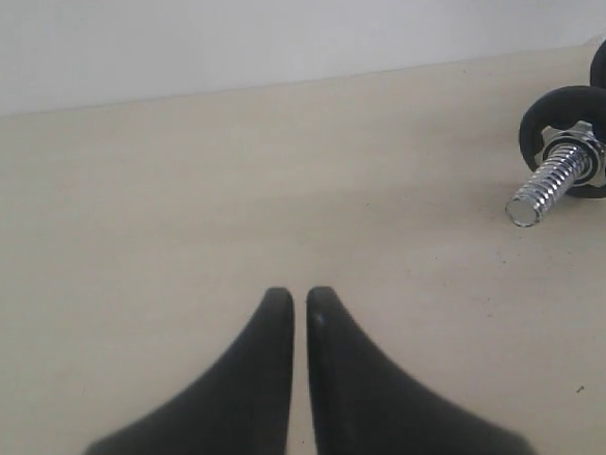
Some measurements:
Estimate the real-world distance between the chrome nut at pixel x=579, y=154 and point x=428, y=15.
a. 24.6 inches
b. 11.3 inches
b
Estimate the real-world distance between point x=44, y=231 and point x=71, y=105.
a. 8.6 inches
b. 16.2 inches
a
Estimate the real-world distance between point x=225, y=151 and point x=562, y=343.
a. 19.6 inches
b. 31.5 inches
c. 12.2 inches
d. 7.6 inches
c
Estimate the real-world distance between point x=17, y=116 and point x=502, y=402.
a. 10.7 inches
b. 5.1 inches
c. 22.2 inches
c
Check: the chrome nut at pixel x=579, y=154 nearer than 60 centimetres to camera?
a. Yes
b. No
a
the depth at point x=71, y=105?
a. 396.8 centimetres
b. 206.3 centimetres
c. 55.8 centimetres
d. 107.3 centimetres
c
